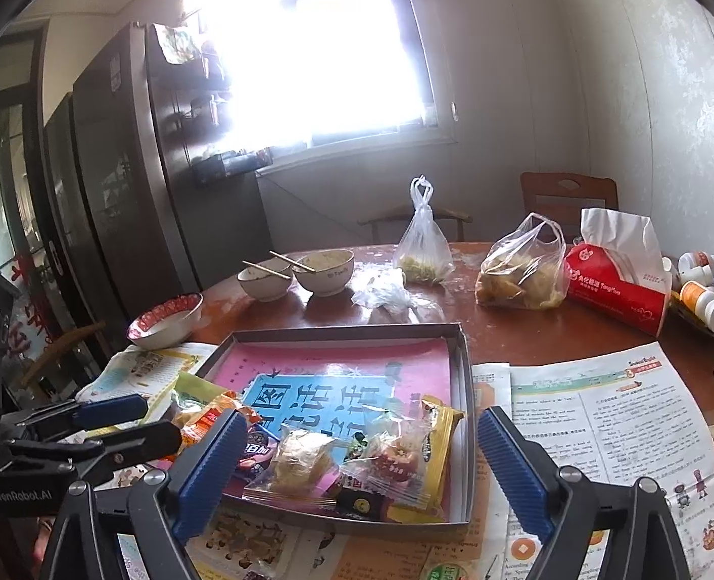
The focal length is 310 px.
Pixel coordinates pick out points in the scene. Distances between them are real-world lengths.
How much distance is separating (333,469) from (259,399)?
151 mm

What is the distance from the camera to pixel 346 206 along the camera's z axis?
4.508 feet

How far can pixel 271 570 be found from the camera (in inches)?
5.85

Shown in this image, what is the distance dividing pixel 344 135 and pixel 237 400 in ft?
4.368

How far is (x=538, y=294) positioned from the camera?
38.2 centimetres

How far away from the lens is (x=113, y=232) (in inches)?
35.66

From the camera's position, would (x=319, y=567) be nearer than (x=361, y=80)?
Yes

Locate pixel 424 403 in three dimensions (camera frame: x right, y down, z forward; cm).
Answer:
(5.6, 9.3, 23.9)

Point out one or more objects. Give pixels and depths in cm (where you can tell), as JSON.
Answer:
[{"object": "red tissue box", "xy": [616, 285], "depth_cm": 31.8}, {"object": "yellow pack", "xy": [436, 456], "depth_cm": 18.6}, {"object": "shallow grey box", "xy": [462, 376]}, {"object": "clear-wrapped cake", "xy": [300, 456]}]

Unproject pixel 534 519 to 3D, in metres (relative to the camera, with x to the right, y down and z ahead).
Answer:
(0.048, 0.060, 0.056)

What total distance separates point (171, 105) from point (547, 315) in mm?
1237

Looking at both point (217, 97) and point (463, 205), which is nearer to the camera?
point (217, 97)

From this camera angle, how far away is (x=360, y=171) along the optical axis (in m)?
1.298

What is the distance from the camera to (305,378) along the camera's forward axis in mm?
336

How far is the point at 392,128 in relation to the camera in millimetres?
1238

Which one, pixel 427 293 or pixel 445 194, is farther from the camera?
pixel 445 194

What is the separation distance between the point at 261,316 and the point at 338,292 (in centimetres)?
14.5

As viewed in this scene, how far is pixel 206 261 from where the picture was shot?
104.3 cm
